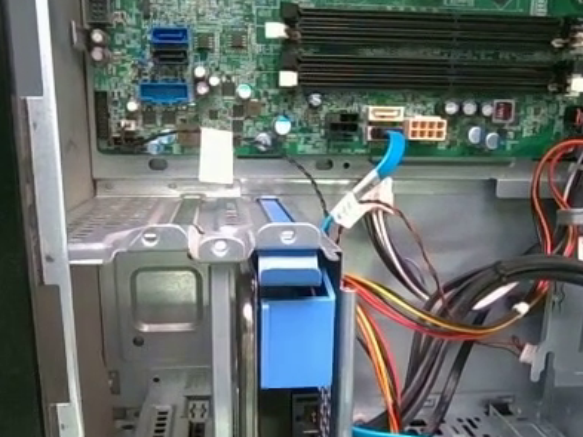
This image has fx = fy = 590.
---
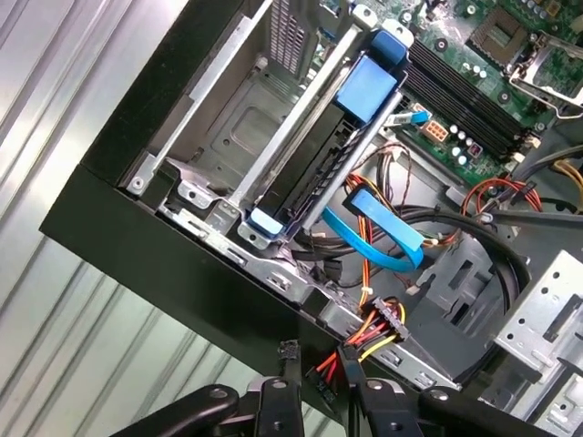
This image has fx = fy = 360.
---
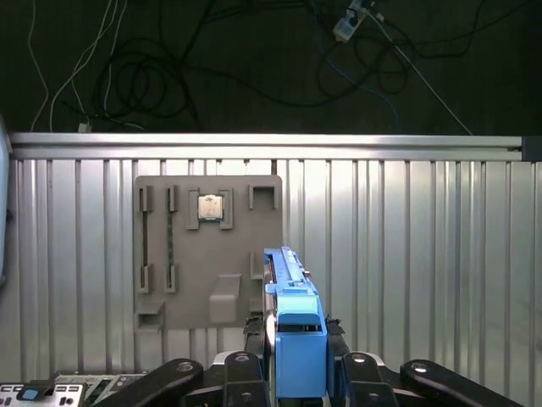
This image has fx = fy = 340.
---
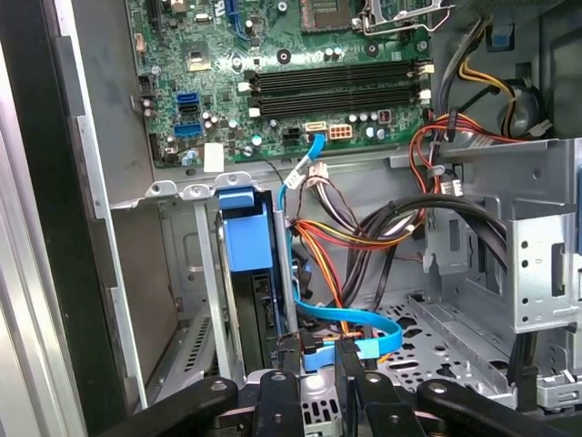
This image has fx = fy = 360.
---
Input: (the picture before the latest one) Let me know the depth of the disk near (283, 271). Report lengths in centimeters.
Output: 18.4 cm
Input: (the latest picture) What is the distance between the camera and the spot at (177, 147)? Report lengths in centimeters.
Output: 30.3 cm
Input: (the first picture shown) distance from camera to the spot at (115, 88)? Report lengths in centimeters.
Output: 28.3 cm
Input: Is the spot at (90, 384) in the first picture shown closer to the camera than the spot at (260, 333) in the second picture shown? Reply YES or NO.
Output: NO
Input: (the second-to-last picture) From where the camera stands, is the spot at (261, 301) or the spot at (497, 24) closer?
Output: the spot at (261, 301)
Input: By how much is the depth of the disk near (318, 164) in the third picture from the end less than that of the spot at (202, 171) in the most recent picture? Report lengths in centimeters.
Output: 13.0 cm
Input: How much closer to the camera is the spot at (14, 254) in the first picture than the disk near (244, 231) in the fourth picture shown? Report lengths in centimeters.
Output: 4.0 cm
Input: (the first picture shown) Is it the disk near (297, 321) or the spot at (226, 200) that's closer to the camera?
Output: the disk near (297, 321)
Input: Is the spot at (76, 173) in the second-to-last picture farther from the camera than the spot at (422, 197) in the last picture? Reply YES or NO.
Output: YES
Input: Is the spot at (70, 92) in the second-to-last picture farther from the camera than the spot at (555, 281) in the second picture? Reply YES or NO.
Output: YES
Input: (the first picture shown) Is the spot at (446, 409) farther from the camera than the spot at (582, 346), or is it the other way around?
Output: the spot at (446, 409)
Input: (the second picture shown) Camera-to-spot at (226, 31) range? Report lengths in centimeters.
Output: 15.8 cm
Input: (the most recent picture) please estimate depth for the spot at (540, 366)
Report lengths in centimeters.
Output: 21.7 cm
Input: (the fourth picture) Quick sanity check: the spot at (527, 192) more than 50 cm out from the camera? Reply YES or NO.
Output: NO
